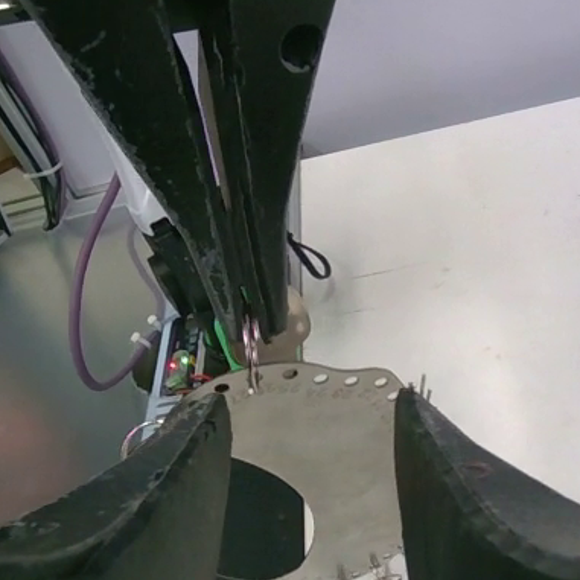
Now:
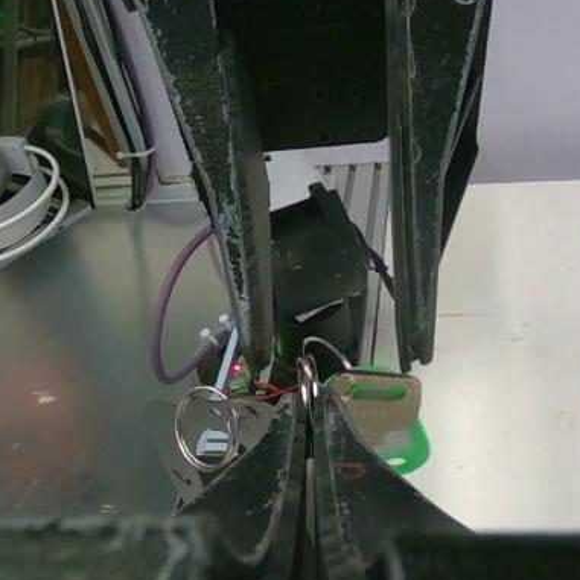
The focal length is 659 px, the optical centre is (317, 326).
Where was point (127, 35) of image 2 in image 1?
[6, 54]
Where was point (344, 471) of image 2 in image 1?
on the gripper
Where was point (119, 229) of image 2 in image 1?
[40, 250]
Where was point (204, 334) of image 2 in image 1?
[135, 338]
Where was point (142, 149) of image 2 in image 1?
[48, 167]
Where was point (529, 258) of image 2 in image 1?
[440, 204]
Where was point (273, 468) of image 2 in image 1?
on the gripper
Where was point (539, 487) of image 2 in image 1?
[474, 424]
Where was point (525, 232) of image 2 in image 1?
[434, 179]
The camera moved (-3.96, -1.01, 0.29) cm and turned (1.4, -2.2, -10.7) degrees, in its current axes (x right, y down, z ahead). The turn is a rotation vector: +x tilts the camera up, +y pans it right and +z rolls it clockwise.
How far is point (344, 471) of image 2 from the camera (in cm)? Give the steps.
Match in image 1: it moves with the camera, so can't triangulate
Depth by eye ≈ 9.5 cm
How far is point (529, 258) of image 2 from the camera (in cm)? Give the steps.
Match in image 1: (440, 204)
Lens distortion: small
Corrected for the turn = (440, 204) rotated by (-1.4, 2.2, 10.7) degrees = (485, 247)
Parallax in x = 485 - 529 = -44 px
Pixels from centre = 485 - 317 = 168 px
Depth = (focal length · move right - pixels from centre · move ahead) / parallax = (659 · (-3.96) - 168 · 0.29) / (-44) = (-2609.64 - 48.72) / (-44) = -2658.36 / (-44) = 60.4 cm
